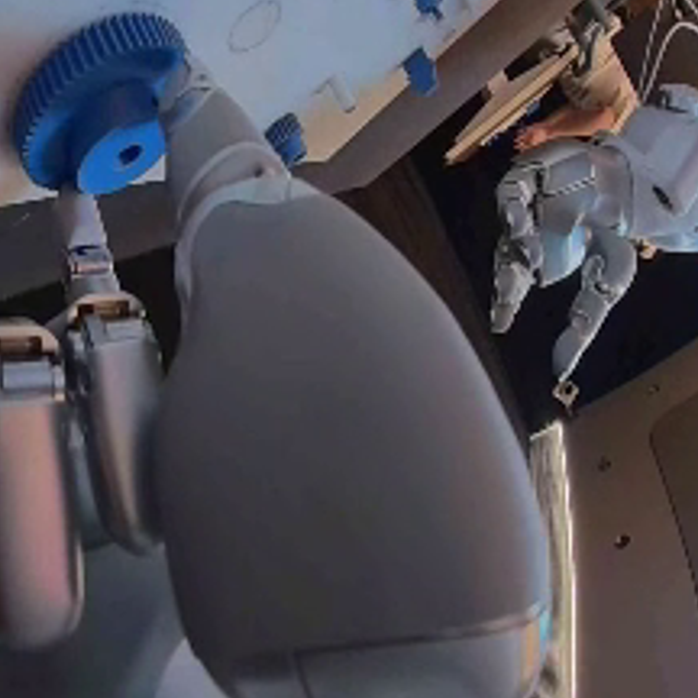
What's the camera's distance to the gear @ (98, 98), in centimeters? Approx. 9.6 centimeters
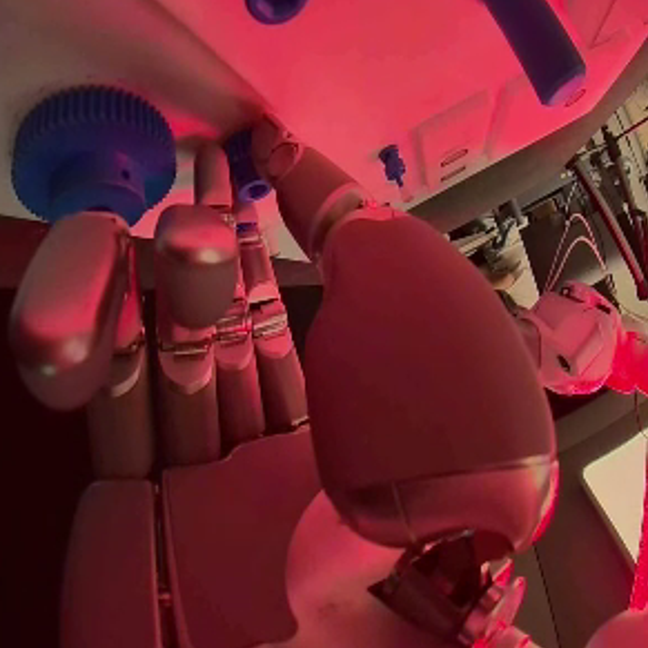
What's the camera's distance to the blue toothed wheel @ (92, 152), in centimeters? Approx. 7.0 centimeters
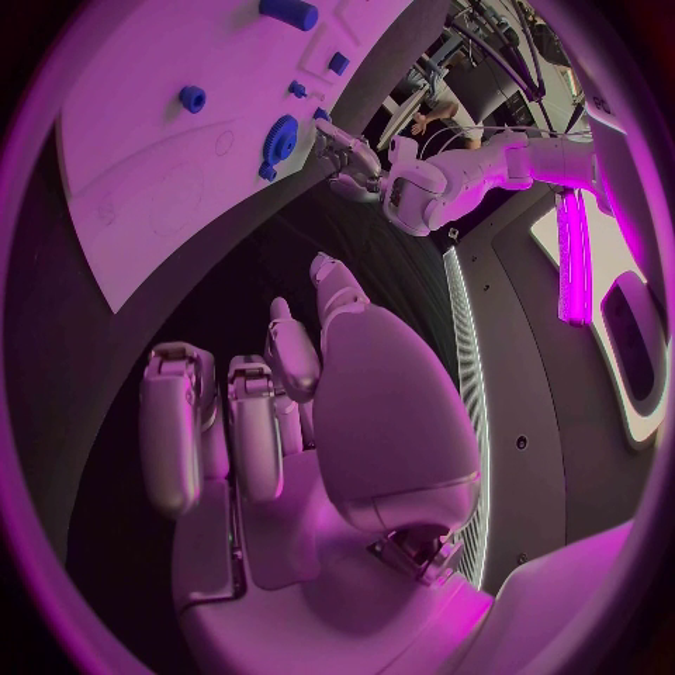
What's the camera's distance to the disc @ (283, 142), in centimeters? Approx. 19.5 centimeters
